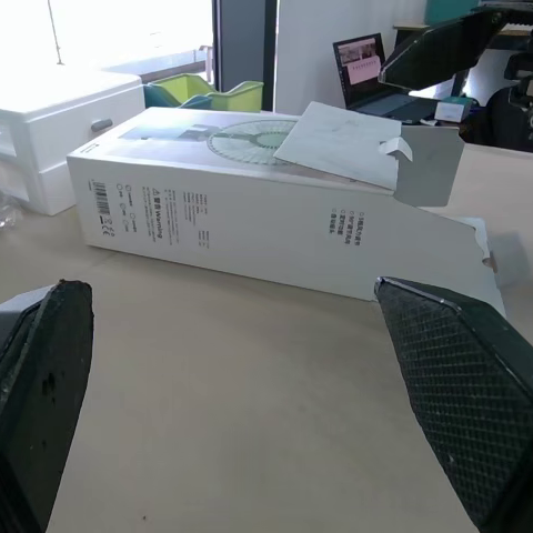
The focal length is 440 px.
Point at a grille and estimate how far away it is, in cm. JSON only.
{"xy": [480, 422], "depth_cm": 6.6}
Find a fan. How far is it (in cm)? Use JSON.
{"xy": [253, 143], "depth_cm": 34.3}
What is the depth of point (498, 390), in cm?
6.2
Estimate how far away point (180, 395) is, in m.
0.242
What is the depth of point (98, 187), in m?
0.344
